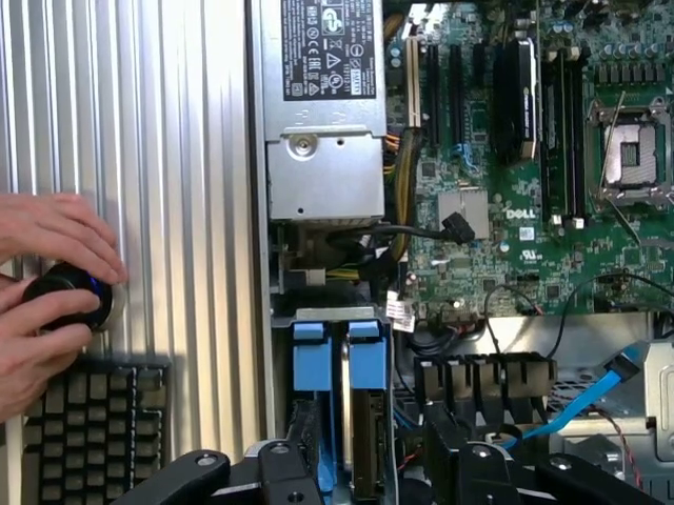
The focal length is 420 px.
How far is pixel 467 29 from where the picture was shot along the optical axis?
0.372m

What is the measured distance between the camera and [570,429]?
0.296m

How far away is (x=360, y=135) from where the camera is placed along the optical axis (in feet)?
0.741

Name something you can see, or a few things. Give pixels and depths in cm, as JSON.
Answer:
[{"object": "black knob", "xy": [67, 279], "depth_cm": 34.6}]

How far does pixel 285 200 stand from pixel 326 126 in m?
0.046

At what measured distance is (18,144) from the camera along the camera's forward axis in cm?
39.3

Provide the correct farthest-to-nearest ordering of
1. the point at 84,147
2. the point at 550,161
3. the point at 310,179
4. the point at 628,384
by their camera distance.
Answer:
the point at 84,147
the point at 550,161
the point at 628,384
the point at 310,179

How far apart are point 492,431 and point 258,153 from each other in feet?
0.736

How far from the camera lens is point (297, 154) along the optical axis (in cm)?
22.8

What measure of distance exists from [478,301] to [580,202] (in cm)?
12.5

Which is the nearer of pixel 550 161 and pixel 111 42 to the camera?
pixel 550 161

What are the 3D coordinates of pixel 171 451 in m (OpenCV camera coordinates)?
(-0.159, 0.187, 0.395)

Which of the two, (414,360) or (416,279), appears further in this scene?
(416,279)

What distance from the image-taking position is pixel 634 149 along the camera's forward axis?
0.374 metres

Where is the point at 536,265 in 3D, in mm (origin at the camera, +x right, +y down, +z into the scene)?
(183, 8, 376)

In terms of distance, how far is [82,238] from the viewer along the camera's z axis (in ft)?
1.164

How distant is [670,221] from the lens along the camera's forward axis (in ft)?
1.236

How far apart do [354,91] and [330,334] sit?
0.138 meters
